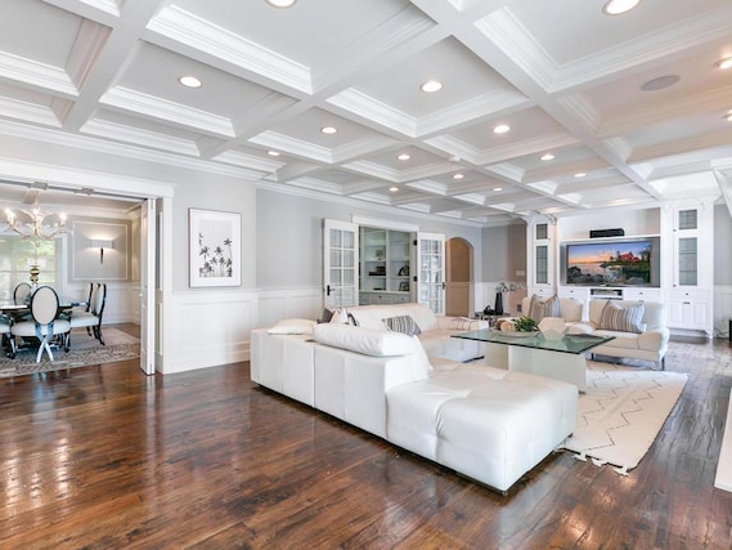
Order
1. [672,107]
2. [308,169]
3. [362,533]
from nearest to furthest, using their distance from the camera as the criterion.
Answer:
[362,533], [672,107], [308,169]

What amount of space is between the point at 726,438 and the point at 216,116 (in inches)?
197

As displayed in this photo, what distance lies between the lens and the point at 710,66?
296 cm

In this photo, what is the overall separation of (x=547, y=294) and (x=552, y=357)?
570 centimetres

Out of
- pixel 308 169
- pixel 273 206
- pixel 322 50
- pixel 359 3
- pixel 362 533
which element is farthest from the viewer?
pixel 273 206

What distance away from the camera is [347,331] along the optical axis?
10.2ft

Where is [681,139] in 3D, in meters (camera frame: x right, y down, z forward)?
(3.43, -1.47, 4.46)

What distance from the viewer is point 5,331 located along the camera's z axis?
535cm

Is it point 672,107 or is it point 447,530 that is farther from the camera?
point 672,107

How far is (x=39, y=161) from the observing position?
3.78 m

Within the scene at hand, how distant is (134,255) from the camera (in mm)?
9346

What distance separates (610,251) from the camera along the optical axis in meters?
8.48

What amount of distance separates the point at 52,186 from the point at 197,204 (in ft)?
4.88

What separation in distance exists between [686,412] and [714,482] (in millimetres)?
1393

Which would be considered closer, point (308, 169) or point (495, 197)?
point (308, 169)

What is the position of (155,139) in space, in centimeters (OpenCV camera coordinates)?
(-234, -149, 426)

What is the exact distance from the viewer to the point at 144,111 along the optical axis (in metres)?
3.41

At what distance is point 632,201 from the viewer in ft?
25.3

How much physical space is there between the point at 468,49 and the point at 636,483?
113 inches

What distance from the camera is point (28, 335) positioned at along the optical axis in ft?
17.1

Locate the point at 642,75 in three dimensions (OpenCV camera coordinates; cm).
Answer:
(208, -150, 307)

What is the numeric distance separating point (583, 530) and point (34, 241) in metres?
10.3
